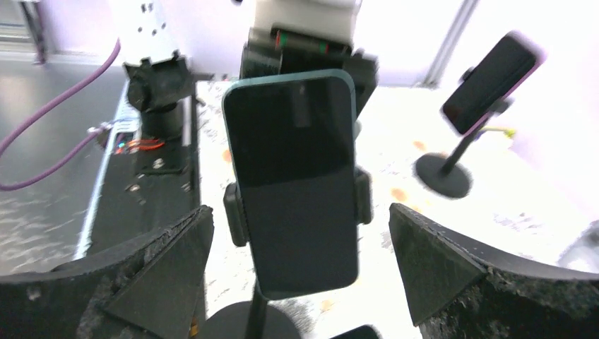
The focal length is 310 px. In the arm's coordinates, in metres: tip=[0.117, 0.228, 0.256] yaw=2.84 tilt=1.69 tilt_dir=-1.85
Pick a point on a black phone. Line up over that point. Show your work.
Black phone: pixel (289, 111)
Going straight down, the gripper lands at: (283, 281)
Offset right in the picture ≈ -0.010 m
Offset up in the picture ≈ 0.045 m
Picture right, in the arm's axes = (cos(yaw), sin(yaw)) = (cos(2.84), sin(2.84)) = (-0.955, 0.297)
Picture up, in the arm's axes = (-sin(yaw), cos(yaw)) = (-0.297, -0.955)
Move = offset right × picture right + offset up × picture up = -0.010 × (-0.955, 0.297) + 0.045 × (-0.297, -0.955) = (-0.004, -0.046) m
New position = tip + move = (0.117, 0.228) + (-0.004, -0.046) = (0.113, 0.182) m
Distance to move = √((-0.004)² + (-0.046)²) = 0.046 m
Lined up before moving (within 0.02 m)? 0.046 ≥ 0.02, so no
